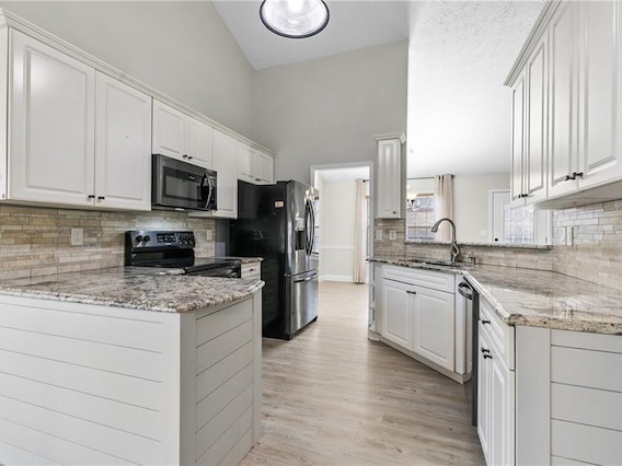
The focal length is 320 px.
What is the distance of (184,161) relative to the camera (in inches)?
112

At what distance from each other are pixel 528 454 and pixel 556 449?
9 cm

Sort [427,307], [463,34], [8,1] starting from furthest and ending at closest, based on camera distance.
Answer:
[463,34], [427,307], [8,1]

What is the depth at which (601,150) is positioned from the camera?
3.79 feet

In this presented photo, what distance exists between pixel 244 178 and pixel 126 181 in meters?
1.74

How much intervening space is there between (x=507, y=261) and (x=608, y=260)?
38.9 inches

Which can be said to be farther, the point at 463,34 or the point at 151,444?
the point at 463,34

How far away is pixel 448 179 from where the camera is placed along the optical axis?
25.8ft

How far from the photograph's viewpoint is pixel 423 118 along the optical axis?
5634mm

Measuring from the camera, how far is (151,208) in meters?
2.51

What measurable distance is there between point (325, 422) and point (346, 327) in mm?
2108

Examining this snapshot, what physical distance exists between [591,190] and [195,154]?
2.89 m

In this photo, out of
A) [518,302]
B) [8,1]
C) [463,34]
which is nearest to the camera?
[518,302]

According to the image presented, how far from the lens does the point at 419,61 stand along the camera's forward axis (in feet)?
14.1

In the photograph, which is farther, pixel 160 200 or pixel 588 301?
pixel 160 200

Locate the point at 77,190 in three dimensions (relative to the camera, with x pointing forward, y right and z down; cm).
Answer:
(194, -145, -26)

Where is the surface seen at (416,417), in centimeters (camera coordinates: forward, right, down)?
(205, 68, 119)

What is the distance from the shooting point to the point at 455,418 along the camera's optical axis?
2042mm

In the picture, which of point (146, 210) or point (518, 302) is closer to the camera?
point (518, 302)

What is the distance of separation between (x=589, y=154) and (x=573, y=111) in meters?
0.26

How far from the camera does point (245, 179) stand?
3935mm

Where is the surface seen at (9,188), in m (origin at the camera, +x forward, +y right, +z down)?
(1.61, -1.55, -0.23)

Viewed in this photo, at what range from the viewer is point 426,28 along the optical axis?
371cm
